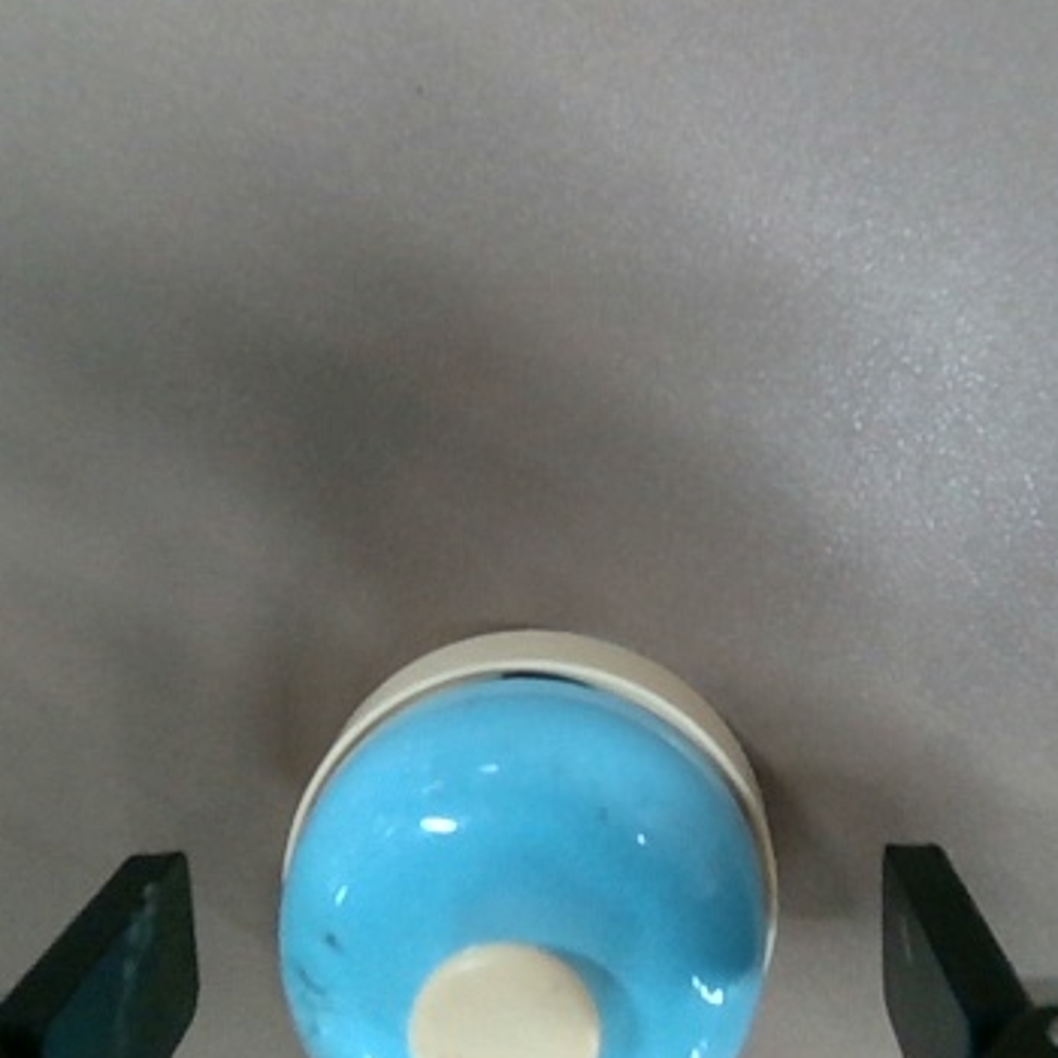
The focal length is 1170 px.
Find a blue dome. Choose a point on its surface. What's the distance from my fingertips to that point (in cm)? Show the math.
Where the fingertips would meet: at (538, 868), depth ≈ 16.4 cm
Blue dome: at (524, 808), depth ≈ 12.2 cm
Forward = object depth - fingertip depth = 12.2 - 16.4 = -4.2 cm
Right of the fingertips ≈ 0.1 cm
Down from the fingertips ≈ -2.2 cm
Distance = √(forward² + right² + down²) = √((-4.2)² + 0.1² + (-2.2)²) = 4.7 cm
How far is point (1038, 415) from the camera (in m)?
0.150
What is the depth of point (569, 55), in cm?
14.7
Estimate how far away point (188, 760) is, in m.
0.156
